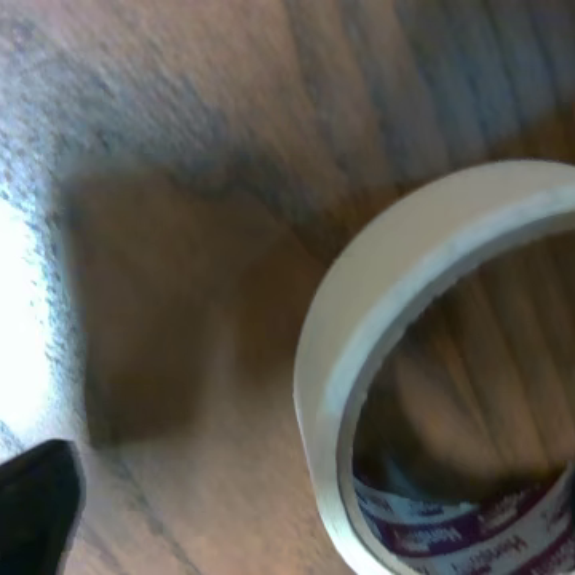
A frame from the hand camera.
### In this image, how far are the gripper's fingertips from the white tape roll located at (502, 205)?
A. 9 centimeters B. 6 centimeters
B. 6 centimeters

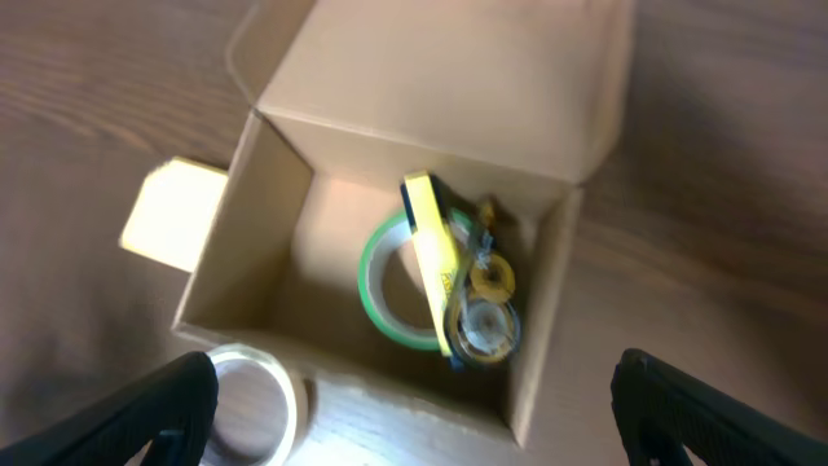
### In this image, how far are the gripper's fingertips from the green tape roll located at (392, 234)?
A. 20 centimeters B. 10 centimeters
A. 20 centimeters

